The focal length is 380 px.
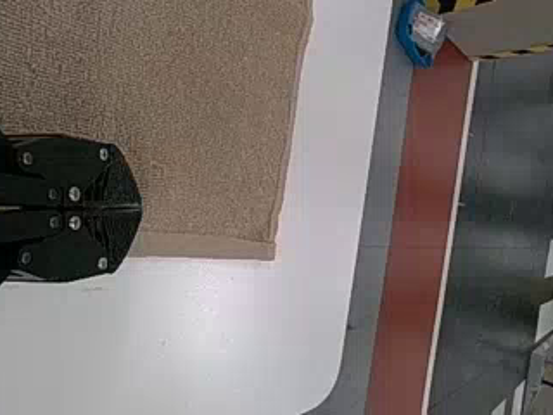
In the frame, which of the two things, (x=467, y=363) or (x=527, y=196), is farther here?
(x=527, y=196)

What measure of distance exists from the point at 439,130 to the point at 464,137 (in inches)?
16.57

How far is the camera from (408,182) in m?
2.19

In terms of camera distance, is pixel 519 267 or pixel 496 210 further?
pixel 519 267

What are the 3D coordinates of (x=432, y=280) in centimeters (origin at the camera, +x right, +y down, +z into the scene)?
(108.0, 50.8, 261.9)

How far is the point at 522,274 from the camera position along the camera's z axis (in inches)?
176.40

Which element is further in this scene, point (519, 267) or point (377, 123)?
point (519, 267)

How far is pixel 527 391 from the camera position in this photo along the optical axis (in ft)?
17.38

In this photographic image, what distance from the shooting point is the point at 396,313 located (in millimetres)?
2273

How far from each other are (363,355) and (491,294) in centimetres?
231.0

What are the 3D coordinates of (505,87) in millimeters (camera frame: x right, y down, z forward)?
(1973, -1037, 3259)

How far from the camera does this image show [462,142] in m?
2.71

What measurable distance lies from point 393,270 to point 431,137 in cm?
85.9

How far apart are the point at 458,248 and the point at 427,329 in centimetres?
68.3

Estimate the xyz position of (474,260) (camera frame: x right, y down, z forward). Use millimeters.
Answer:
(1663, 444, 3188)

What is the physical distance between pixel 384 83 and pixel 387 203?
0.62 m

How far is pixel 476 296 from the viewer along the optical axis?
3.35 metres

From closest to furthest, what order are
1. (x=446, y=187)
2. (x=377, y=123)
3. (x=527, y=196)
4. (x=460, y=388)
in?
(x=377, y=123)
(x=446, y=187)
(x=460, y=388)
(x=527, y=196)

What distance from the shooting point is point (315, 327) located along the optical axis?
0.38 metres

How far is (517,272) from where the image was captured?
169.14 inches

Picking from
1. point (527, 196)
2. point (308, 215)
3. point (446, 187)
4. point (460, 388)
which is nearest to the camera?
point (308, 215)

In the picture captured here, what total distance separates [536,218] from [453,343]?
2586 mm

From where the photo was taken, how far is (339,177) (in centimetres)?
38.2
